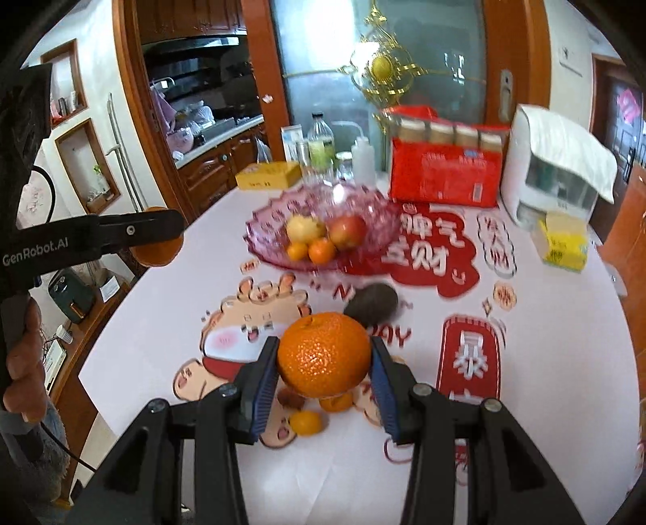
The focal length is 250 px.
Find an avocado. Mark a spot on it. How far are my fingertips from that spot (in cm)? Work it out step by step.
Where the fingertips would meet: pixel (325, 346), depth ≈ 12.9 cm
Avocado: pixel (374, 301), depth ≈ 31.3 cm
Forward = object depth - fingertip depth = 31.3 - 12.9 = 18.4 cm
Right of the fingertips ≈ 6.3 cm
Down from the fingertips ≈ -0.6 cm
Distance = √(forward² + right² + down²) = √(18.4² + 6.3² + (-0.6)²) = 19.5 cm
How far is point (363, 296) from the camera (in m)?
0.320
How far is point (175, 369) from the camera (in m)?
0.315
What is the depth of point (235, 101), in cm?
171.8
